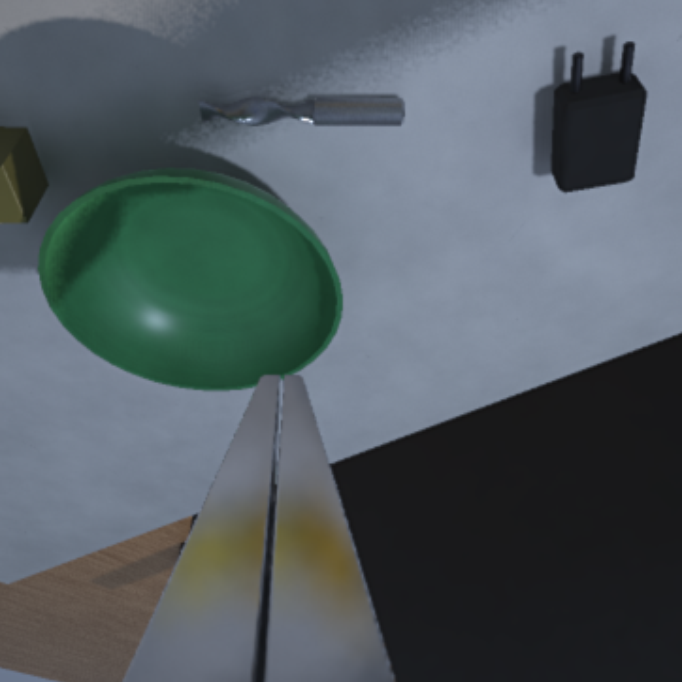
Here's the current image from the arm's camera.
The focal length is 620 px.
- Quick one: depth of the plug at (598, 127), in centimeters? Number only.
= 25.3
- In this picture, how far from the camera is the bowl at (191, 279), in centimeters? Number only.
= 34.0
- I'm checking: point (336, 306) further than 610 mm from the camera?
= nope
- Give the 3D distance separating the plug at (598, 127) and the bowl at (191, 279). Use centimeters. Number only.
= 21.5
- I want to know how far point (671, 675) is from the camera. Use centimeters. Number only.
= 50.8
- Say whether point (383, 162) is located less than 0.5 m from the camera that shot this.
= yep
